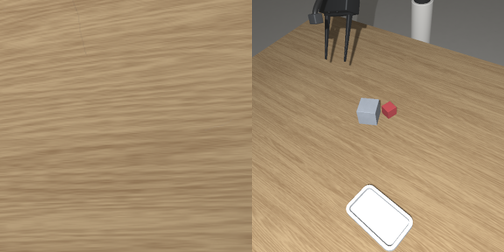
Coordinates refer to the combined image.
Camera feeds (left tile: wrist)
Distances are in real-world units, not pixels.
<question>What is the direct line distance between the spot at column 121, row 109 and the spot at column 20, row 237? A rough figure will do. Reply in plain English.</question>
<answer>~3 inches</answer>
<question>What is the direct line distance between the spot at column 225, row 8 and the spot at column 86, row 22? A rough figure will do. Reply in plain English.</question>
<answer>~3 inches</answer>
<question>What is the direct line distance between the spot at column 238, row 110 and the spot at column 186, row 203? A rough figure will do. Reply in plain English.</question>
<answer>~2 inches</answer>
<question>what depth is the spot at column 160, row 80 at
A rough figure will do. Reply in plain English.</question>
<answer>8 inches or so.</answer>
